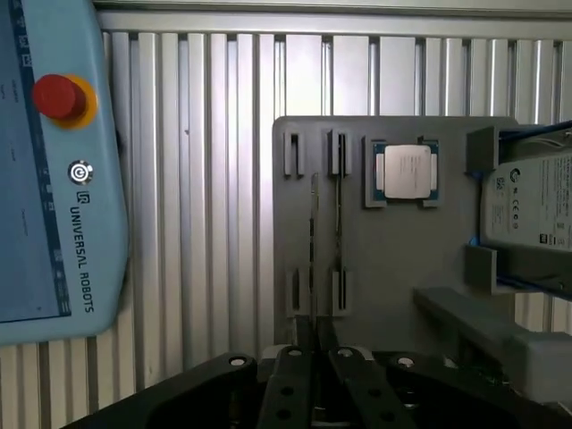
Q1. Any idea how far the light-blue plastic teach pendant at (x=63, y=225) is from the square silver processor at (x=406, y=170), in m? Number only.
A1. 0.26

